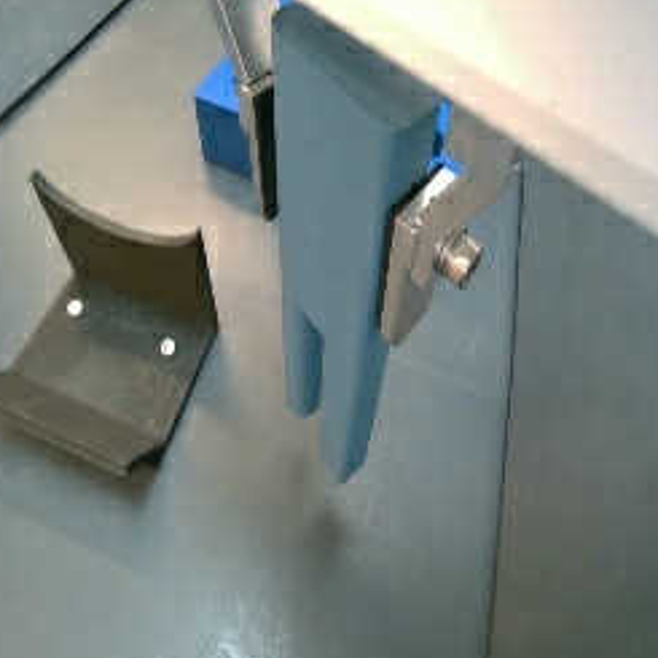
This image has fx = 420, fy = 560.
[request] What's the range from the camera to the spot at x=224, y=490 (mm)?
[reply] Looks like 255 mm.
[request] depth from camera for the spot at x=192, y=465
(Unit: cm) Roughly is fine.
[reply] Somewhere near 26 cm.
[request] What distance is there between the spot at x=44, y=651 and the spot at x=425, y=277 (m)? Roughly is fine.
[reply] approx 0.24 m
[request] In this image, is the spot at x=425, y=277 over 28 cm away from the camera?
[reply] No.
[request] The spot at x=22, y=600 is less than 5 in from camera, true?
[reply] No.
